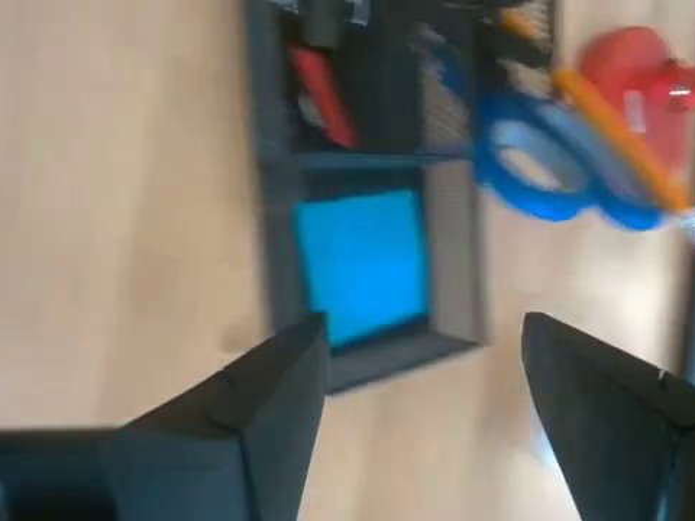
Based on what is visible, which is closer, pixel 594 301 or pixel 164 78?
pixel 164 78

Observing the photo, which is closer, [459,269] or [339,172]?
[339,172]

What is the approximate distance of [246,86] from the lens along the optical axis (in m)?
0.233

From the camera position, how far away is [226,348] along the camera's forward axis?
238 millimetres

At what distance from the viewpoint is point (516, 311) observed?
345 mm

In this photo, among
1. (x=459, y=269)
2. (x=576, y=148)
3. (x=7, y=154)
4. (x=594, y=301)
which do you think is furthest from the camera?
(x=594, y=301)

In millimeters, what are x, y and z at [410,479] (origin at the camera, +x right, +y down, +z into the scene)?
(42, 144, 305)

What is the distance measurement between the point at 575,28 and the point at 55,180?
1.214 ft

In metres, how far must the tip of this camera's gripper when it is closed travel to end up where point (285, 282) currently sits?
0.148

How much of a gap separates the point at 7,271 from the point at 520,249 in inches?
11.84

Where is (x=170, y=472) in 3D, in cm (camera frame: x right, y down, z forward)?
(-1.5, 1.8, 4.1)

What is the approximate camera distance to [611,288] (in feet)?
1.341

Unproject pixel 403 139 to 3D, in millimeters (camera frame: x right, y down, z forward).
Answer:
(27, -58, 226)

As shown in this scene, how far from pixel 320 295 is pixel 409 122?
0.330 ft

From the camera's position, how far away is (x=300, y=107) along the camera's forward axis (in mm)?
229

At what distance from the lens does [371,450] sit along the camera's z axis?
11.31 inches

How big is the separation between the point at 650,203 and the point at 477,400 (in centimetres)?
21.3

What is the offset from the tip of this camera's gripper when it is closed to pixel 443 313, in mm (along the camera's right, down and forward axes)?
(43, 16, 196)

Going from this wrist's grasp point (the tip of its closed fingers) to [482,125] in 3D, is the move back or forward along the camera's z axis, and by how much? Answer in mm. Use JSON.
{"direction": "forward", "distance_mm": 56}

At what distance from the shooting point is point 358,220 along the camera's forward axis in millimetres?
263

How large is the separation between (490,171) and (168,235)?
14.7 centimetres

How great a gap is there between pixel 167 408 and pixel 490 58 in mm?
165

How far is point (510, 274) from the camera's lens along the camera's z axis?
0.339 m

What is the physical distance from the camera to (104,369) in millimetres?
213

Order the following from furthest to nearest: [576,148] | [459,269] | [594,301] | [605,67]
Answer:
[594,301]
[605,67]
[459,269]
[576,148]

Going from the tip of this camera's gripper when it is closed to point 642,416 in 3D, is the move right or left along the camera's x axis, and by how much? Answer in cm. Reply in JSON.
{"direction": "right", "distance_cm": 2.2}

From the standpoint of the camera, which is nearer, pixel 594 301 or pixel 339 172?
pixel 339 172
